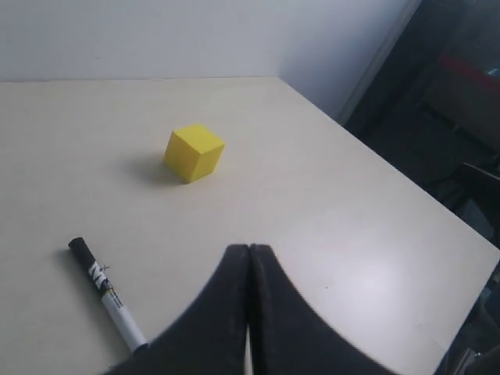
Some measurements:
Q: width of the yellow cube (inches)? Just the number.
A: 3.4
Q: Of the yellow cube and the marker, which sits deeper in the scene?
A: yellow cube
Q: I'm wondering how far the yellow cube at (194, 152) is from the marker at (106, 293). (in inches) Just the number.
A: 8.9
